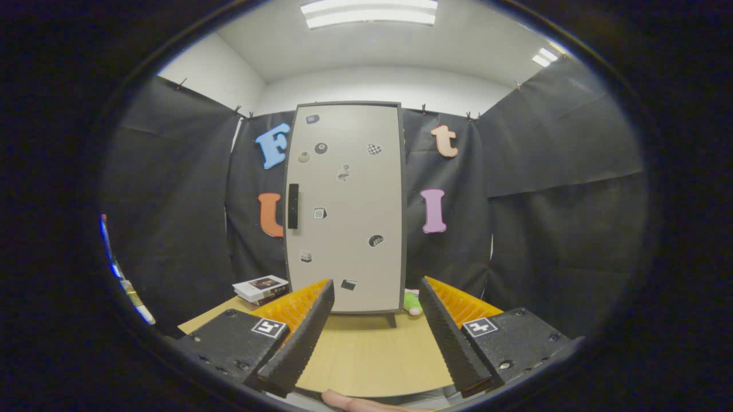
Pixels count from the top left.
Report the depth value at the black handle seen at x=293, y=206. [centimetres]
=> 54.9 cm
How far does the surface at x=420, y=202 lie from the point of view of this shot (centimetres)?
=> 110.8 cm
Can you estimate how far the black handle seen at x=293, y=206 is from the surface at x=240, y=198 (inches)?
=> 28.0 in
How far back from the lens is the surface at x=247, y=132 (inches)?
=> 38.7 in
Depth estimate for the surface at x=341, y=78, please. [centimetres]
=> 125.9 cm
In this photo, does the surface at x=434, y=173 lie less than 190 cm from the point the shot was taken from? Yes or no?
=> yes
